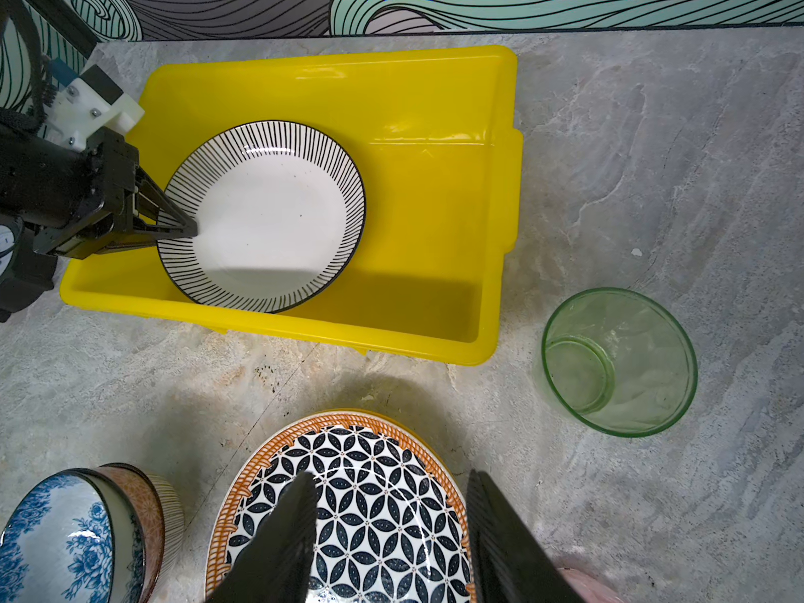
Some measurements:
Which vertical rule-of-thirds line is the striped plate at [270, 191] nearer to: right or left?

left

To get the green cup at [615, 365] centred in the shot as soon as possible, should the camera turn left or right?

right

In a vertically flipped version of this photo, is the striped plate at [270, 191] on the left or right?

left

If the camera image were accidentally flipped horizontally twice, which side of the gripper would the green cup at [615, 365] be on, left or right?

right

